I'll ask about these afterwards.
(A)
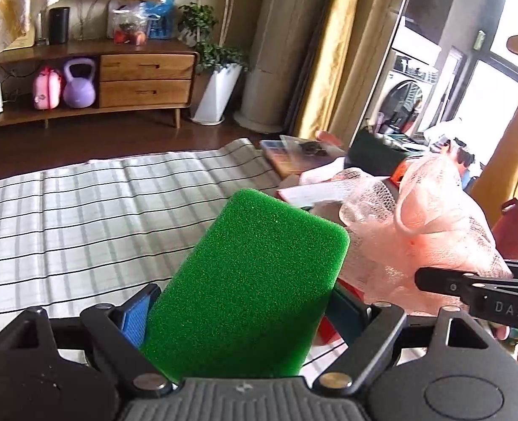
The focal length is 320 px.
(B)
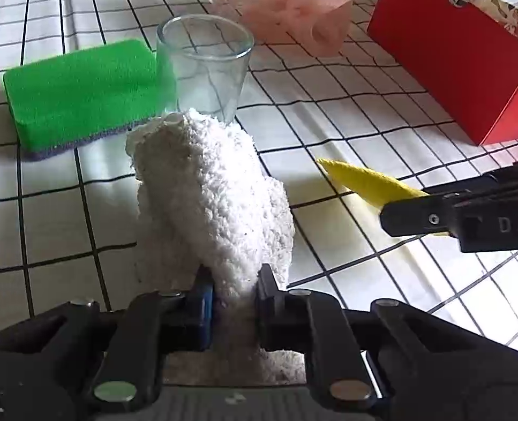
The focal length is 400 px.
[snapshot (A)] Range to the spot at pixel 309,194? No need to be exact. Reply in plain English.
0.48 m from the camera.
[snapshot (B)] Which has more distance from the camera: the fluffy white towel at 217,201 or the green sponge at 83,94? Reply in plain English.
The green sponge.
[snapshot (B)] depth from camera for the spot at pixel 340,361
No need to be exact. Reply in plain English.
The camera is 0.07 m from the spot at pixel 340,361.
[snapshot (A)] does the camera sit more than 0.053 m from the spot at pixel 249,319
Yes.
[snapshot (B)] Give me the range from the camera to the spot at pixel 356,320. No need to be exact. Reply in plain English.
That's 0.09 m.
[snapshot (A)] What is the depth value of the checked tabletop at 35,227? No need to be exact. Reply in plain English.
The camera is 0.40 m from the checked tabletop at 35,227.
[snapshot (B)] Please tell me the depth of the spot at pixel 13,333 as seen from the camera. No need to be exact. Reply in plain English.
It's about 0.07 m away.
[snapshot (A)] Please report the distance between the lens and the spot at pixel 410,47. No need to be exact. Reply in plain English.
That's 1.67 m.
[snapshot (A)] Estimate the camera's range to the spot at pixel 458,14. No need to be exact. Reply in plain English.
That's 1.70 m.
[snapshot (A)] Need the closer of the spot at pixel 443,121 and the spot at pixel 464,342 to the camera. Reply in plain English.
It looks like the spot at pixel 464,342 is nearer.
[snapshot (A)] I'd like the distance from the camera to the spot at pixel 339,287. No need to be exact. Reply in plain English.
Somewhere near 0.13 m.
